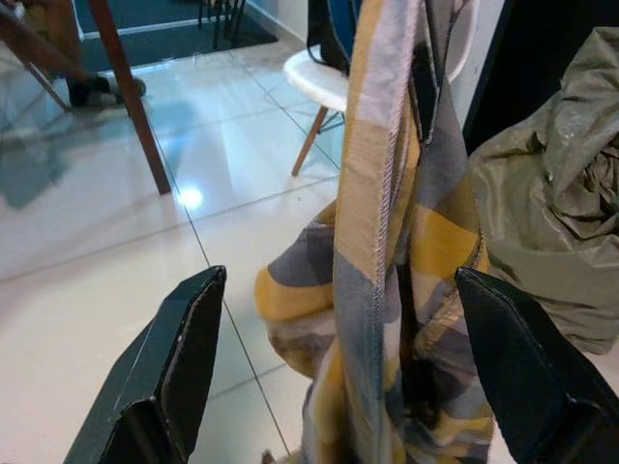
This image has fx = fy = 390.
Question: The glossy floor tiles seen at (x=183, y=198) is less than 0.77 m from camera, true?
Answer: no

Question: The point at (x=496, y=411) is less than 0.06 m from camera, true?
Answer: no

Question: The point at (x=482, y=155) is less than 1.5 m from camera, true?
Answer: yes

Question: The point at (x=566, y=109) is less than 0.46 m from camera, true?
Answer: no

Question: The point at (x=297, y=161) is less than 0.5 m from camera, true?
Answer: no

Question: The point at (x=581, y=281) is less than 1.5 m from camera, true?
Answer: yes

